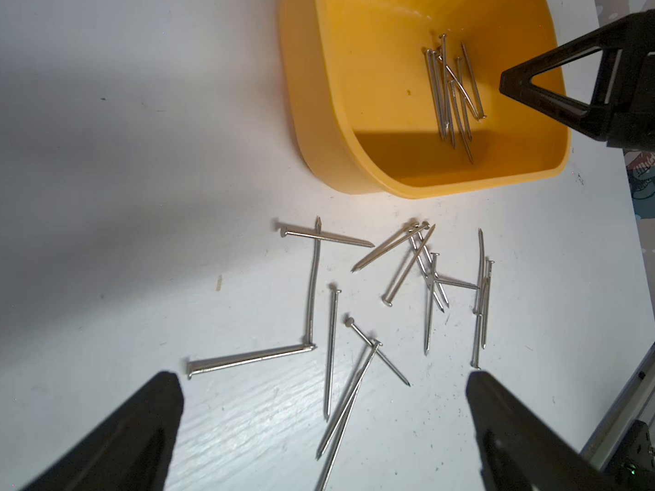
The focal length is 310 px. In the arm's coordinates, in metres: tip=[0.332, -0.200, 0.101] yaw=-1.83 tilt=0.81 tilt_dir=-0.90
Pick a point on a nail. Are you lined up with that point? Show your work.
Nail: at (204, 366)
Where the gripper would land if it went straight down: (240, 330)
Offset right in the picture ≈ -0.019 m
Offset up in the picture ≈ -0.015 m
Picture right, in the arm's axes = (cos(yaw), sin(yaw)) = (cos(-1.83), sin(-1.83)) = (-0.256, -0.967)
Picture up, in the arm's axes = (-sin(yaw), cos(yaw)) = (0.967, -0.256)
Move = offset right · picture right + offset up · picture up = -0.019 · (-0.256, -0.967) + (-0.015) · (0.967, -0.256) = (-0.010, 0.022) m
Target = tip + move = (0.332, -0.200) + (-0.010, 0.022) = (0.322, -0.178) m
Distance to move = √((-0.010)² + 0.022²) = 0.024 m
Lined up (within 0.02 m)? 0.024 ≥ 0.02, so no
